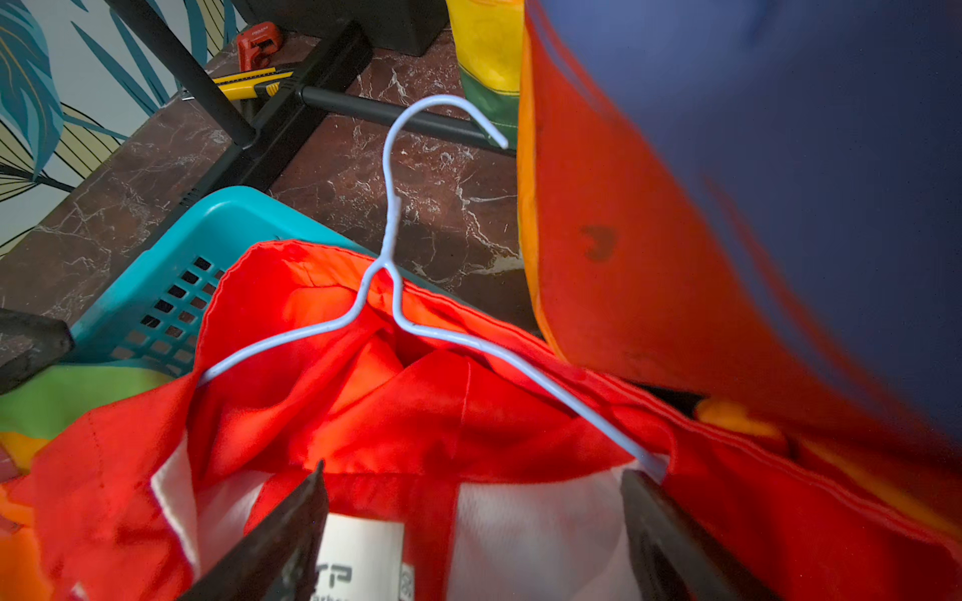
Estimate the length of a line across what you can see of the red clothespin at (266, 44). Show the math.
Physical size: about 6.0 cm
Opposite edges: (238, 49), (283, 41)
Size in pixels = sqrt((283 - 238)^2 + (49 - 41)^2) = 46 px
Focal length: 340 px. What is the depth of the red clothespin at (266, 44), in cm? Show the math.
Depth = focal length * physical size / size in pixels = 340 * 6.0 / 46 = 44.3 cm
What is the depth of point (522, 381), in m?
0.133
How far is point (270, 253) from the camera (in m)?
0.185
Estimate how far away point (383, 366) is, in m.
0.140
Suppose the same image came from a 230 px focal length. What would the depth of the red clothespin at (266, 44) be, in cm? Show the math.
Depth = focal length * physical size / size in pixels = 230 * 6.0 / 46 = 30.0 cm
